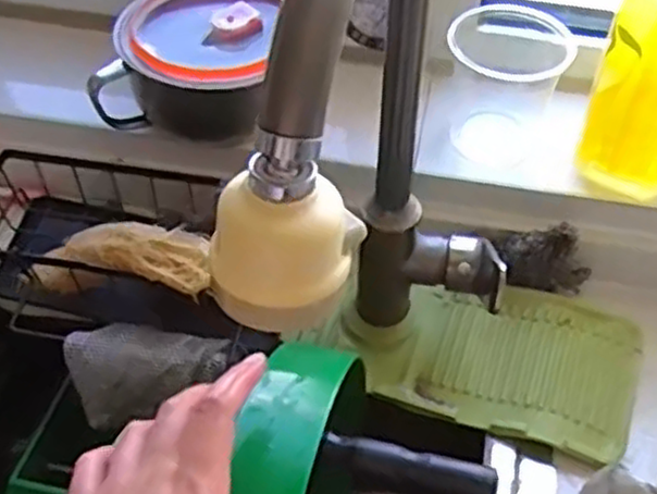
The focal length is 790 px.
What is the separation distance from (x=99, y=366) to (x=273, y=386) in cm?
16.3

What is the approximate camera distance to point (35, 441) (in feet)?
1.873

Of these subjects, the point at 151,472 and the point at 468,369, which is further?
the point at 468,369

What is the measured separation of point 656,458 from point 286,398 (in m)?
0.296

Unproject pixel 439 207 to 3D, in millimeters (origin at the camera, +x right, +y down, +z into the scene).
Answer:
(90, -32, 631)

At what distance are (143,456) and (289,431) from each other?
3.05 inches

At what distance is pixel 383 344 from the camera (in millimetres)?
617

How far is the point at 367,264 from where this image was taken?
594 mm

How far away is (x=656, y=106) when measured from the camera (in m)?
0.560

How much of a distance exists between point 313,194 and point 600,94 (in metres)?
0.393

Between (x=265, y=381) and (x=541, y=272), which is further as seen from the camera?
(x=541, y=272)

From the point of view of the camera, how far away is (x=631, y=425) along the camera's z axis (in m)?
0.585

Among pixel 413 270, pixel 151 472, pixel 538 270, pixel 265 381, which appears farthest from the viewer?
pixel 538 270

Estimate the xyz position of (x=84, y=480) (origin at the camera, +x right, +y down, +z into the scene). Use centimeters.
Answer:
(-11.2, 10.7, 37.7)

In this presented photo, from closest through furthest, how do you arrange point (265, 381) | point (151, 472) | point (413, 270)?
point (151, 472) < point (265, 381) < point (413, 270)

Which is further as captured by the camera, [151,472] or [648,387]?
[648,387]

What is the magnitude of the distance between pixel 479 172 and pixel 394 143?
16.7cm

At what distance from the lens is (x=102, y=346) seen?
55.8 centimetres

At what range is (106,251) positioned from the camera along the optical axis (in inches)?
22.08

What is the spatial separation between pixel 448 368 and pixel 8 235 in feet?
1.211

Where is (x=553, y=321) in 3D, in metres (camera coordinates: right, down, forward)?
(0.178, 0.059, 0.620)

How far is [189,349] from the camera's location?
21.92 inches

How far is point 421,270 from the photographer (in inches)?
22.23
